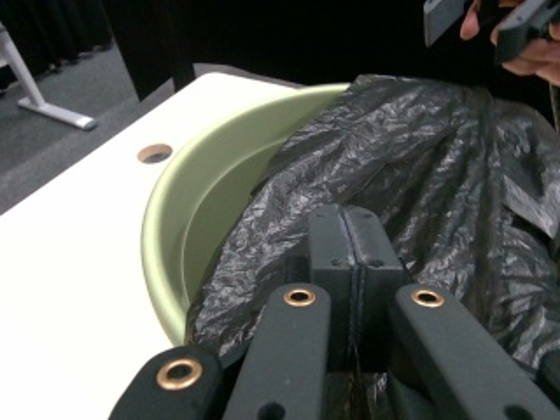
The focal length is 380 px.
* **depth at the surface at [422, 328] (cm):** 6.2
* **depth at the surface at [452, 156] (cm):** 18.8
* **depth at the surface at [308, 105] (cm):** 25.7
